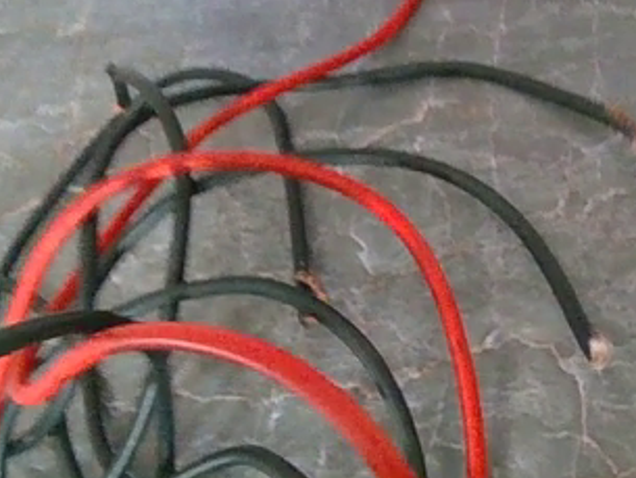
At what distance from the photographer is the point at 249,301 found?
174 millimetres

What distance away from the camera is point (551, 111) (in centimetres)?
15.9

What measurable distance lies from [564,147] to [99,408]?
0.108 meters

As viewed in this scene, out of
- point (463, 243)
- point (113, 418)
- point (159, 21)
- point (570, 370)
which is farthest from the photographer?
point (159, 21)

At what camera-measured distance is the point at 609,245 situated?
0.138 meters

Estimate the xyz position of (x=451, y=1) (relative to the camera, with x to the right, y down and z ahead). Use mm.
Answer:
(32, -57, 191)

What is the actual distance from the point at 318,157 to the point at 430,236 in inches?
1.46

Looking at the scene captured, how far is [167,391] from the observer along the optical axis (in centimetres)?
16.5

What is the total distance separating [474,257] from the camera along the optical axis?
0.151 m

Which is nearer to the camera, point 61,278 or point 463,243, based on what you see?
point 463,243

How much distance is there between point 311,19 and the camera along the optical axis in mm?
213

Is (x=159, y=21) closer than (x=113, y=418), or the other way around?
(x=113, y=418)

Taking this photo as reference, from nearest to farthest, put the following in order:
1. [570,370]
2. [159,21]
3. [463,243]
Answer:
[570,370]
[463,243]
[159,21]

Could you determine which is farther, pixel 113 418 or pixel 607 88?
pixel 113 418

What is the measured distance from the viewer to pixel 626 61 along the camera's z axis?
0.156 meters

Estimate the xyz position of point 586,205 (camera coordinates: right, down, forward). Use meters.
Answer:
(0.049, -0.006, 0.144)

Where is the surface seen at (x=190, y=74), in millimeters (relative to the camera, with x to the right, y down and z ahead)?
(-32, -42, 216)

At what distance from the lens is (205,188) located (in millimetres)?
198

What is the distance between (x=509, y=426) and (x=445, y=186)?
53mm

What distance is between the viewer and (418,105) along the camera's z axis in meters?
0.179

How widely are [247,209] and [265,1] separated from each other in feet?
0.231

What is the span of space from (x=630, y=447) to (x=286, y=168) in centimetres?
8.7

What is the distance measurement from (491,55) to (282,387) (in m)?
0.083
